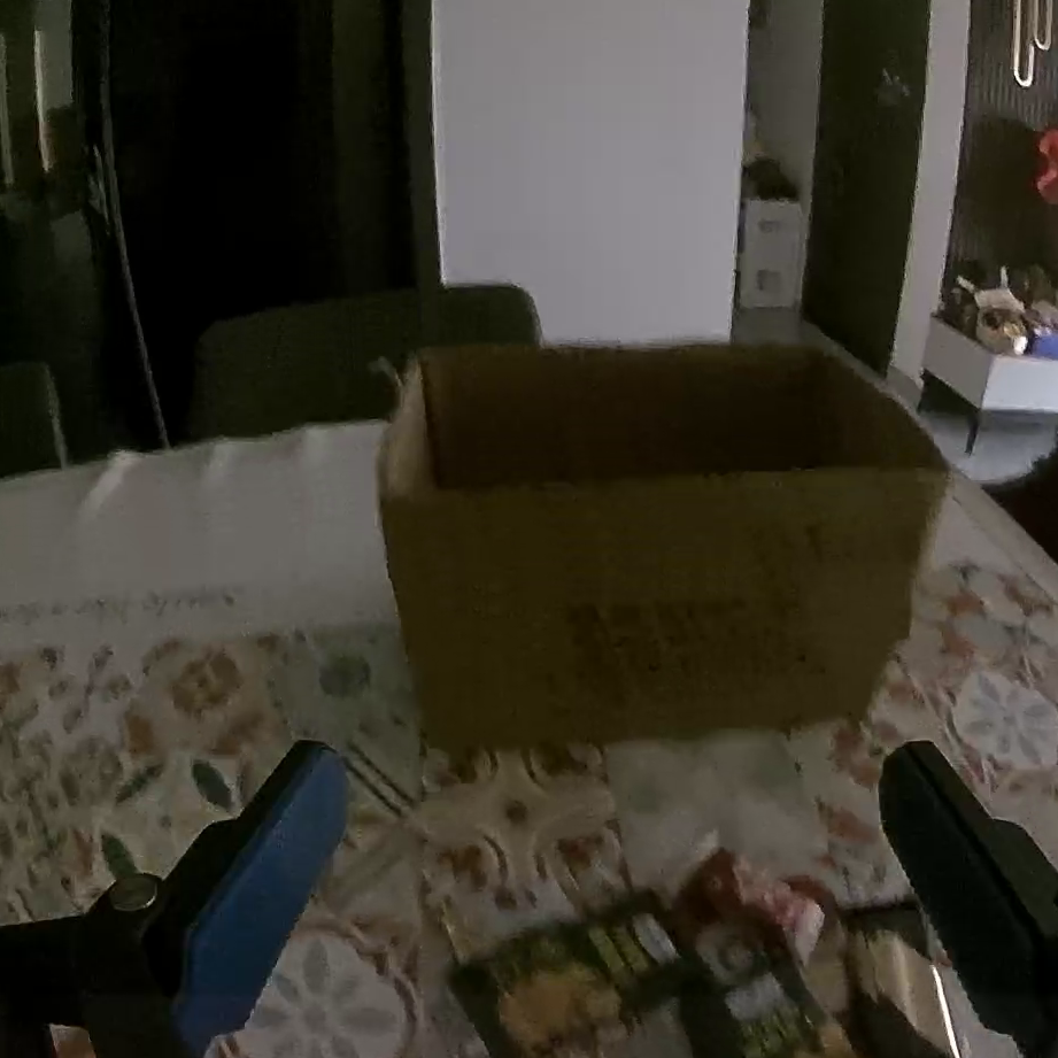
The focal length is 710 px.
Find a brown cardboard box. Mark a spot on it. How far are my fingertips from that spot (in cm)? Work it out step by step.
Where the fingertips would meet: at (612, 738), depth ≈ 13.1 cm
Brown cardboard box: at (631, 542), depth ≈ 26.1 cm
Ahead = object depth − fingertip depth = 26.1 − 13.1 = 13.0 cm
Right of the fingertips ≈ 0.7 cm
Down from the fingertips ≈ -3.9 cm
Distance = √(ahead² + right² + down²) = √(13.0² + 0.7² + (-3.9)²) = 13.6 cm
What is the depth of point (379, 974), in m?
0.23
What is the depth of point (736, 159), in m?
1.22
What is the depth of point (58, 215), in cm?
105.6
